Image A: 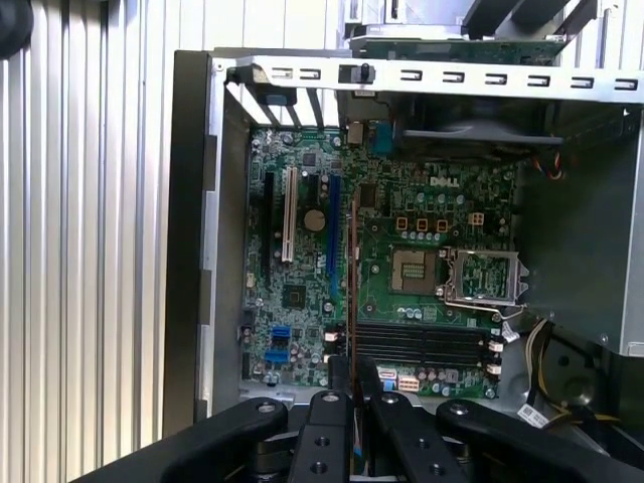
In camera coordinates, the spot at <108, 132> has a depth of 39cm.
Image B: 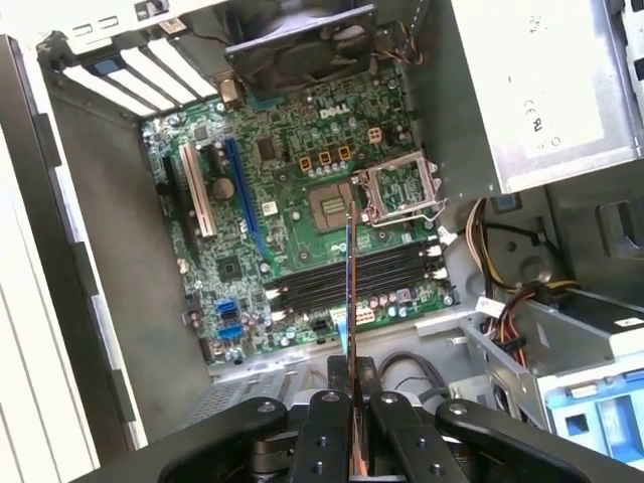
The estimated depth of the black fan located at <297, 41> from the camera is 24cm.
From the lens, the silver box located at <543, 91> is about 22cm away.
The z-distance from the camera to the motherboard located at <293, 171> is 37cm.
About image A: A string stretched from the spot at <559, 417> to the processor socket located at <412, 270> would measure 17cm.
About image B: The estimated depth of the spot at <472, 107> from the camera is 23cm.
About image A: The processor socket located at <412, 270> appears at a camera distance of 37cm.
